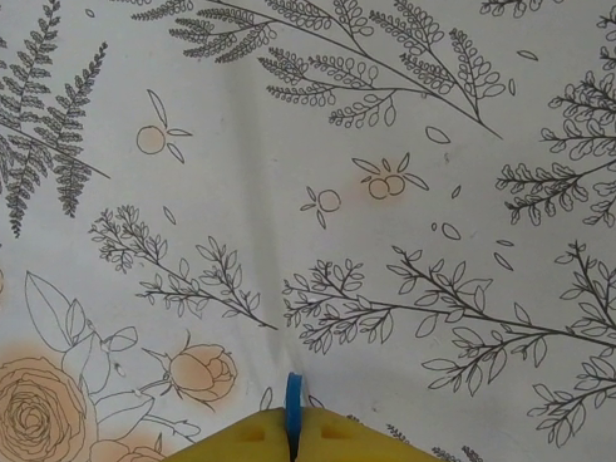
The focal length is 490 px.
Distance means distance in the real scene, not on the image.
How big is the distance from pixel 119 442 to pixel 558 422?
0.12 meters

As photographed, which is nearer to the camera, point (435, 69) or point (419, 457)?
point (419, 457)

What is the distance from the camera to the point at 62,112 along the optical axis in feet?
0.45

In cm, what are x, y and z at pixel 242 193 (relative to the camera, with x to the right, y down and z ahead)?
(-1.7, -1.0, 12.9)

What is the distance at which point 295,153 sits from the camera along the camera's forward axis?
12.7cm

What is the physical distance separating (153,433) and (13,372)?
0.05m

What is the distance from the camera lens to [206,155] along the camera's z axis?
131 mm

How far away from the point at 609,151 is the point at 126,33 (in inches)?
4.99

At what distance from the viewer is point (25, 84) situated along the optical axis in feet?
0.46

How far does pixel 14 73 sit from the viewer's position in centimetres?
14.1

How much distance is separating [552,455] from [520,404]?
0.046ft

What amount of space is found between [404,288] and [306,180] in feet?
0.12

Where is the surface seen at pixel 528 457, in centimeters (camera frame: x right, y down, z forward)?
(5.3, 5.5, 11.8)

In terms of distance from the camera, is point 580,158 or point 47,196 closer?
point 580,158

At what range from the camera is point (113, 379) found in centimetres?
13.5

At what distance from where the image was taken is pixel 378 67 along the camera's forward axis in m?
0.12

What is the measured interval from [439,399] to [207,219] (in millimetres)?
75

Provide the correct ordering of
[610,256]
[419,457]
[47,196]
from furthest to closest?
[47,196]
[610,256]
[419,457]

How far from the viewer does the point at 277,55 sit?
0.420ft

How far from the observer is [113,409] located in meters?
0.14

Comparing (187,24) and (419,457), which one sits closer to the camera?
(419,457)

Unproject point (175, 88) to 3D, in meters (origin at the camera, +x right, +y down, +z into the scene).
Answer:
(-0.036, -0.039, 0.133)

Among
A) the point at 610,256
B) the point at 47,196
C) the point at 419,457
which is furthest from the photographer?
the point at 47,196
